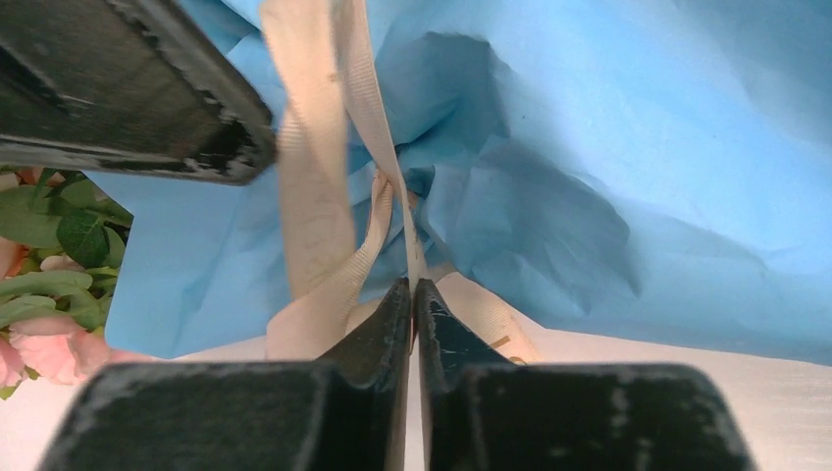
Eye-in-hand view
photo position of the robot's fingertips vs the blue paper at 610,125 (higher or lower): lower
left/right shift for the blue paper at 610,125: 4 centimetres to the right
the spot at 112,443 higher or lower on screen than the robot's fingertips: lower
